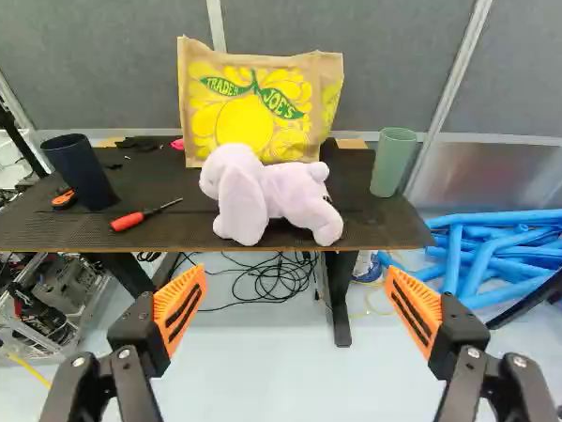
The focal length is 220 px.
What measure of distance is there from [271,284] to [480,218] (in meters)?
1.14

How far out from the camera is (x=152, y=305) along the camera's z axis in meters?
0.13

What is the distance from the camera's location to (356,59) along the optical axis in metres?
0.79

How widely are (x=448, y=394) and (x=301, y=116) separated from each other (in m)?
0.69

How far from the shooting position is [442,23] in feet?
2.35

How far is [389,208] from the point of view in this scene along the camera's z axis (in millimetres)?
562

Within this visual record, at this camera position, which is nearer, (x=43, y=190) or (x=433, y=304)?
(x=433, y=304)

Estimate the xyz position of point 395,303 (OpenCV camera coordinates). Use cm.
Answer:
(8.6, 6.9, 15.9)

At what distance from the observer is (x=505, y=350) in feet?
2.65

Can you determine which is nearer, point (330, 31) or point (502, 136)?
point (330, 31)

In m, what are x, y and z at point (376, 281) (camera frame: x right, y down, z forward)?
(0.476, 0.352, 1.068)

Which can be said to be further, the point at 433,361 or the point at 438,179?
the point at 438,179

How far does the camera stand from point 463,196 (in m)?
1.10

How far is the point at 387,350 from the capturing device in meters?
0.83

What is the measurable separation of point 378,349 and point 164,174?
3.277 ft

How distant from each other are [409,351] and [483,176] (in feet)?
2.93

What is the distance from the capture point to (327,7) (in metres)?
0.72

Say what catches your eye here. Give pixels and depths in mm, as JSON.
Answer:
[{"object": "tan tote bag", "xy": [246, 123], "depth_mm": 693}, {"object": "dark table", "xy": [86, 231], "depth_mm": 525}, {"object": "lilac plush toy", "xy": [285, 194], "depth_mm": 440}]
